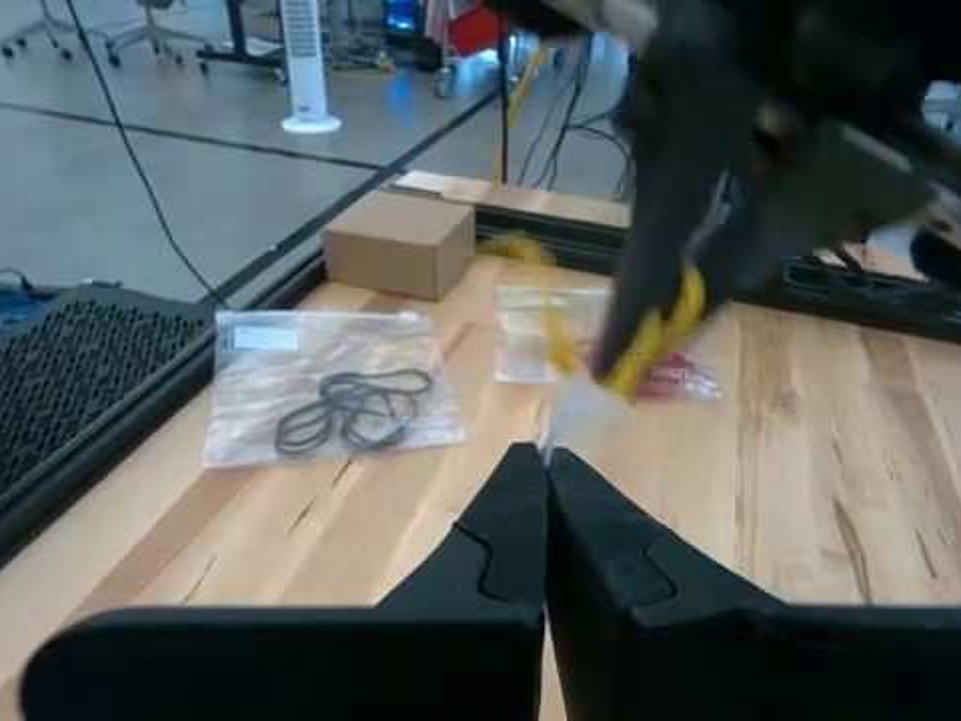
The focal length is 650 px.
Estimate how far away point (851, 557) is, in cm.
35.8
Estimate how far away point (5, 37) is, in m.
4.293
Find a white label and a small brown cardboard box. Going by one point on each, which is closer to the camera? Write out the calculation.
White label: at (251, 339), depth: about 47.3 cm
Small brown cardboard box: at (403, 237), depth: about 55.0 cm
Compare the depths: 47.3 < 55.0
Closer to the camera: white label
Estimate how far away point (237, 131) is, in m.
3.405
